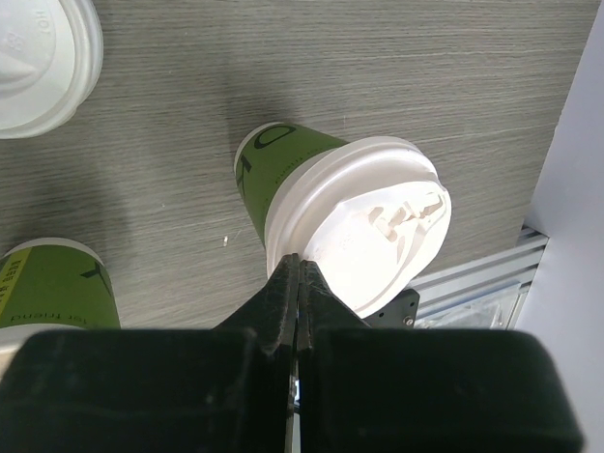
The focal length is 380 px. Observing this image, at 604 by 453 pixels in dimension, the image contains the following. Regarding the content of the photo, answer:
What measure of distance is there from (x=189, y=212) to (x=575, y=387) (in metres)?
0.563

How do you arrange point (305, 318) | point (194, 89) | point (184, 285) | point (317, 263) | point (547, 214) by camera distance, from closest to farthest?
point (305, 318) < point (317, 263) < point (194, 89) < point (184, 285) < point (547, 214)

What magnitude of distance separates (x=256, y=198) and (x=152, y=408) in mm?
162

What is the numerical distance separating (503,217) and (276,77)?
31.4cm

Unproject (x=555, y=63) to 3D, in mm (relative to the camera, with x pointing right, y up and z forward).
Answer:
(235, 152, 345)

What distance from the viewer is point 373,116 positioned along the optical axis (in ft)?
0.948

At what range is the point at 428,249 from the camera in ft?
0.577

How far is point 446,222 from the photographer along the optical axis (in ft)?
0.562

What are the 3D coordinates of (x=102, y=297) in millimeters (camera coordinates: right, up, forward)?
(-107, -38, 203)

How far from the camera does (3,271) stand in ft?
0.649

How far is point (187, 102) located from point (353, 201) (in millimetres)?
141

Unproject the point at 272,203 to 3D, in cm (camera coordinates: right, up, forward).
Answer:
(-1.3, 1.0, 16.8)

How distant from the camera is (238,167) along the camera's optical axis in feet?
0.777

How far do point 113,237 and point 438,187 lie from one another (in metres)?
0.205

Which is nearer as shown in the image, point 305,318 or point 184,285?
point 305,318

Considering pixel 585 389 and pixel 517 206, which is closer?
pixel 517 206

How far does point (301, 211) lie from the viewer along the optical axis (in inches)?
5.78

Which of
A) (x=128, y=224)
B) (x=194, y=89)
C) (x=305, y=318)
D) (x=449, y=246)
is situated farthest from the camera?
(x=449, y=246)

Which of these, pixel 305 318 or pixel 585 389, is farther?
pixel 585 389

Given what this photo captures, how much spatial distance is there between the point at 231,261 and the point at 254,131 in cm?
10.4

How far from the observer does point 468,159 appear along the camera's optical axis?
35.5 centimetres

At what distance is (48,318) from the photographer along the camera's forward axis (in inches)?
6.36

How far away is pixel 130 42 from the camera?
20.4cm
